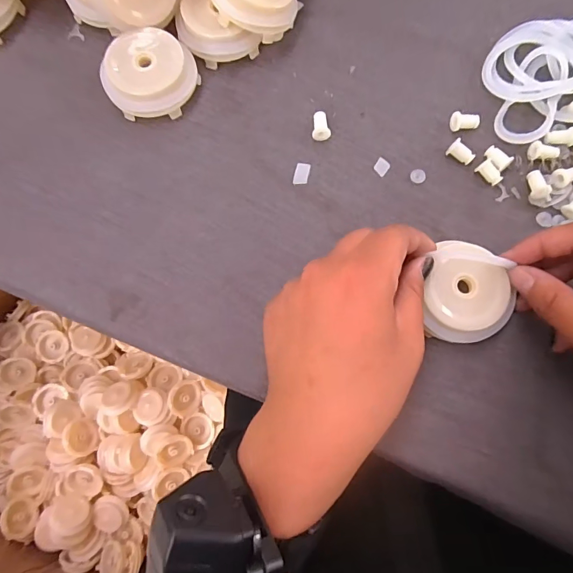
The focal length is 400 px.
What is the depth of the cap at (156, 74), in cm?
25.4
